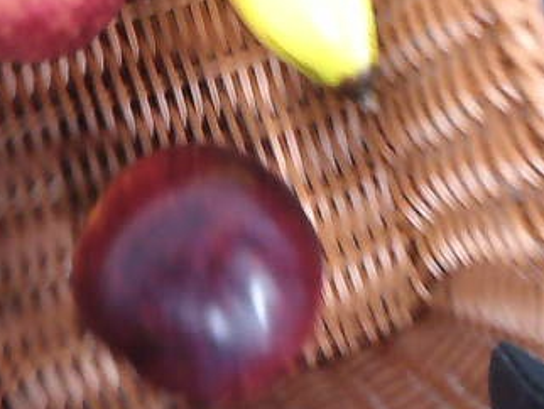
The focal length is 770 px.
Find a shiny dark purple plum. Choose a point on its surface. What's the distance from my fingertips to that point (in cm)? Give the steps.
Where the fingertips would meet: at (250, 369), depth ≈ 12.3 cm
Shiny dark purple plum: at (195, 278), depth ≈ 16.5 cm
Forward = object depth - fingertip depth = 16.5 - 12.3 = 4.2 cm
Right of the fingertips ≈ -1.2 cm
Down from the fingertips ≈ -1.0 cm
Total distance = √(forward² + right² + down²) = √(4.2² + (-1.2)² + (-1.0)²) = 4.5 cm
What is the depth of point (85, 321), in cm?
18.4
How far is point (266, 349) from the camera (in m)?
0.170
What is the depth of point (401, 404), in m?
0.201
